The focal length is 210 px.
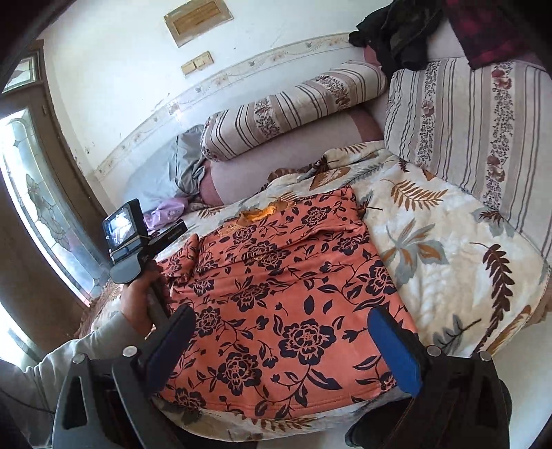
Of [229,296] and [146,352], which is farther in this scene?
[229,296]

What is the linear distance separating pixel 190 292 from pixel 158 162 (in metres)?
0.83

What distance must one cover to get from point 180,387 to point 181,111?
3.854 feet

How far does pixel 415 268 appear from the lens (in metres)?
0.28

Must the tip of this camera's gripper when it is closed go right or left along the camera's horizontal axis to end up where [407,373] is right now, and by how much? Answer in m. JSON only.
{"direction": "right", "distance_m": 0.050}

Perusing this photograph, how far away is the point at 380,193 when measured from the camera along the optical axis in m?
0.46

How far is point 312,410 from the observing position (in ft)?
0.69

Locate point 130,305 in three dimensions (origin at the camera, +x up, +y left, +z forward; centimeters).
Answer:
(-9.4, 22.5, 25.1)

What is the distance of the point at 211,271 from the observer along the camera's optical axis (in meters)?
0.50

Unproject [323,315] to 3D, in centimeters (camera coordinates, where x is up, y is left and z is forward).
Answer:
(-10.5, -6.4, 29.2)

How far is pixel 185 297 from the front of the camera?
0.46 m

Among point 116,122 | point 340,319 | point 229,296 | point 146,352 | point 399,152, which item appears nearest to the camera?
point 146,352

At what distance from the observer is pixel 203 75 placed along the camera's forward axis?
0.77 metres

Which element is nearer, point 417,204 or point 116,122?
point 417,204

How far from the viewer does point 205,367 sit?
286mm

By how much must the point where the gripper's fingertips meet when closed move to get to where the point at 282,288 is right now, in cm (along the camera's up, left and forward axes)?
(-3.9, -0.4, 22.3)

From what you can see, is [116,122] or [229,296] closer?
[229,296]

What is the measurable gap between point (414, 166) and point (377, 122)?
12.94 inches

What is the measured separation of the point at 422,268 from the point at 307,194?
16.84 inches

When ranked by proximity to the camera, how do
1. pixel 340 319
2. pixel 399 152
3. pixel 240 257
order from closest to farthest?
pixel 340 319 → pixel 240 257 → pixel 399 152

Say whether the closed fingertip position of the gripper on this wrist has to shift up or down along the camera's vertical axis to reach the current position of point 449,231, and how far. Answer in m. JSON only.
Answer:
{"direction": "up", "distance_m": 0.059}

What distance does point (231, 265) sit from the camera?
19.28 inches

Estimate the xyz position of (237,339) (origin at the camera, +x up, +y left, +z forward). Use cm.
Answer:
(-15.2, 6.6, 30.9)

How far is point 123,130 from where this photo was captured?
0.89 metres

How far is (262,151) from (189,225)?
1.359 ft

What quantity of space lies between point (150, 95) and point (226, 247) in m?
1.03

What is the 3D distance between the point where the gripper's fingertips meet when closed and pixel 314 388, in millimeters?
183
